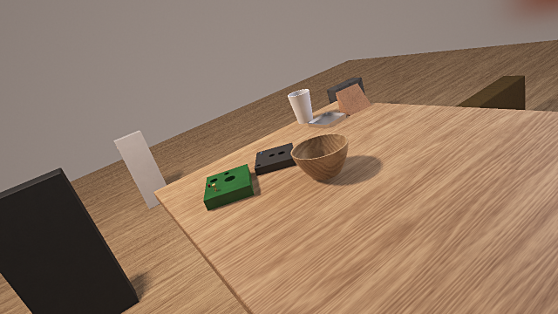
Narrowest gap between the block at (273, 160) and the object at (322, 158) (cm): 5.5 cm
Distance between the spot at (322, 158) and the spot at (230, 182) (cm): 26.1 cm
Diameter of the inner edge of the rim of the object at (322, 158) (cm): 13.2 cm
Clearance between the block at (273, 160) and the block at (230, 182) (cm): 1.6 cm
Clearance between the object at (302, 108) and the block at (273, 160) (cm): 22.5 cm
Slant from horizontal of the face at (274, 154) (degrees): 1 degree
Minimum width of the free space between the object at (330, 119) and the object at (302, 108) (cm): 2.4 cm
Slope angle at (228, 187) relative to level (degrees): 1 degree
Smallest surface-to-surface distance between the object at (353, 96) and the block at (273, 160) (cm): 26.4 cm
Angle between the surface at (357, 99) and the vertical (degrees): 33 degrees
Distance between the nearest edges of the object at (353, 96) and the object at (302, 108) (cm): 9.4 cm
